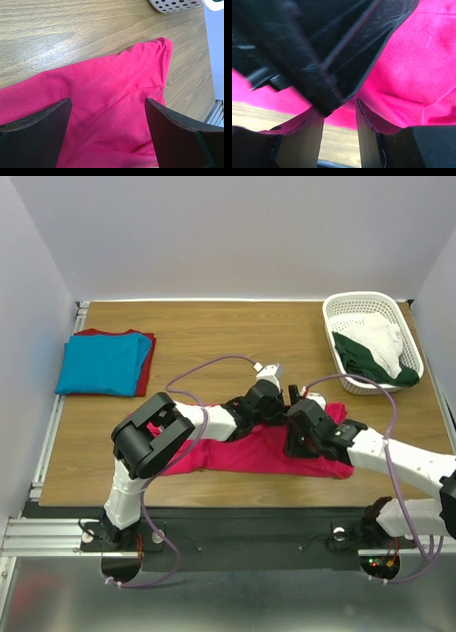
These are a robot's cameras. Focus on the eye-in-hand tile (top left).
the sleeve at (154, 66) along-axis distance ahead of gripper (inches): 4
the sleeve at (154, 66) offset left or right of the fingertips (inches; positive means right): 3
